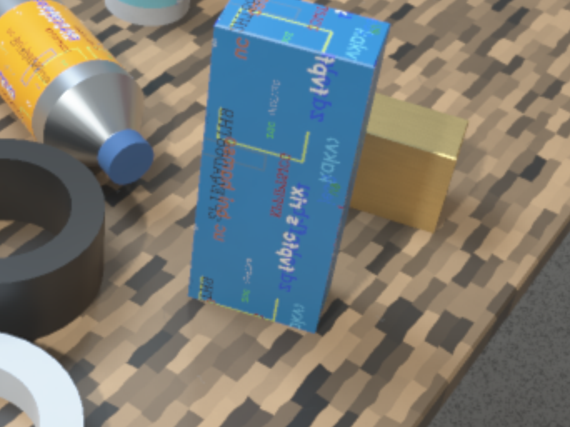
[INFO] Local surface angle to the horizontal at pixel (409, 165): 90°
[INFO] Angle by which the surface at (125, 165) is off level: 90°
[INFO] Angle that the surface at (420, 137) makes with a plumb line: 89°
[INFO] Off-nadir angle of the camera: 47°
